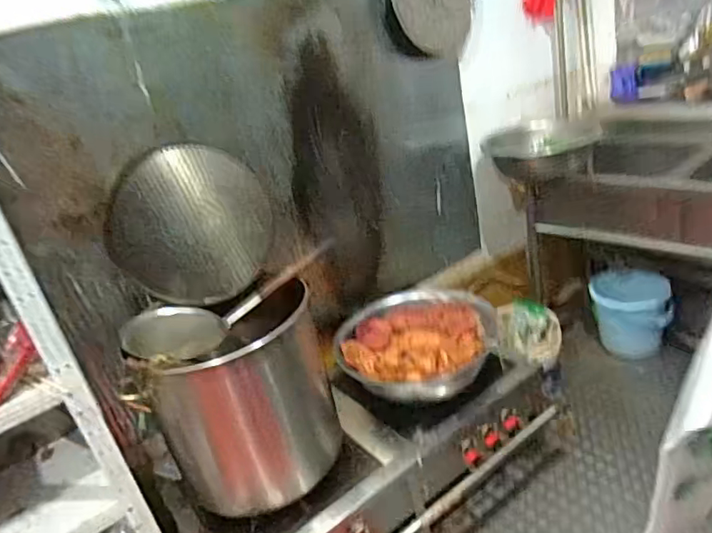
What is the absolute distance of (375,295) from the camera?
2.07 meters

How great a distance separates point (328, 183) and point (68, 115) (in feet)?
2.63

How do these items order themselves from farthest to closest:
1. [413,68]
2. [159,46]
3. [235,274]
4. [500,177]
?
[500,177] > [413,68] > [235,274] > [159,46]

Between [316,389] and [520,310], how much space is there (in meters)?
0.90

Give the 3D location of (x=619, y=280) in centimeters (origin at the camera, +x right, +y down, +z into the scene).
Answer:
(100.6, 5.2, 211.6)

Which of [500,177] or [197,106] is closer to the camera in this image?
[197,106]

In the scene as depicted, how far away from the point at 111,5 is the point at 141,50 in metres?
0.12

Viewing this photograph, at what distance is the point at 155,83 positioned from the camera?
150.4 centimetres

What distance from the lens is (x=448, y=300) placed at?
6.355 ft

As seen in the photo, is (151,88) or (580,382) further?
(580,382)

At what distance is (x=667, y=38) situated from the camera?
189.5 centimetres

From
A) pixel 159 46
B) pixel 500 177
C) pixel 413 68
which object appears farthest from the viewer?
pixel 500 177

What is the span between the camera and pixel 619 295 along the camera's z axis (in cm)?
211.5

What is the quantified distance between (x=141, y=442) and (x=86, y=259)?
612 mm

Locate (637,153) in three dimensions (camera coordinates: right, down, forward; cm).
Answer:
(113.8, -45.6, 223.0)

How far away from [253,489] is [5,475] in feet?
2.16

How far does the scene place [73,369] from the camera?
1.25 metres

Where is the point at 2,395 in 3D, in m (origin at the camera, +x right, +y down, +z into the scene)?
(-0.739, 0.270, 1.184)

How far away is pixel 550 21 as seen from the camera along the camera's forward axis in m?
2.03

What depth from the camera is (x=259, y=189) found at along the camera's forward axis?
5.375ft

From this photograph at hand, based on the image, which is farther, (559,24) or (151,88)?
(559,24)

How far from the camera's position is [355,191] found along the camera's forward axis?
1944mm

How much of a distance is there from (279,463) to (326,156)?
0.96 meters
